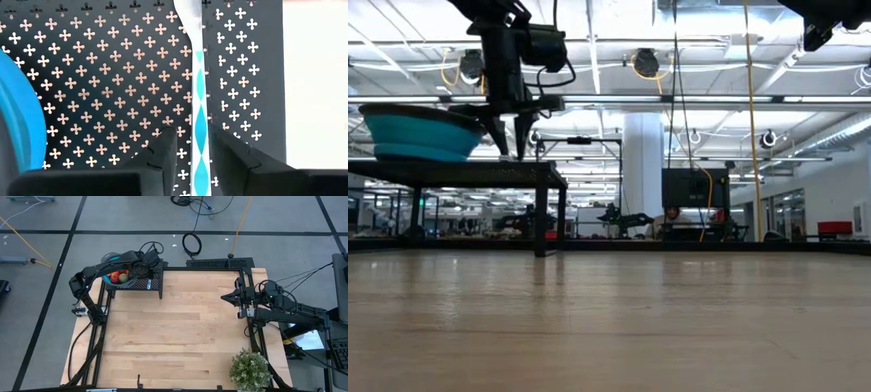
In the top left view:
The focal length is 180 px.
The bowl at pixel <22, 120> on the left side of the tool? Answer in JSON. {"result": true}
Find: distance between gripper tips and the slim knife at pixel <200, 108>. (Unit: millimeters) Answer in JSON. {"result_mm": 17}
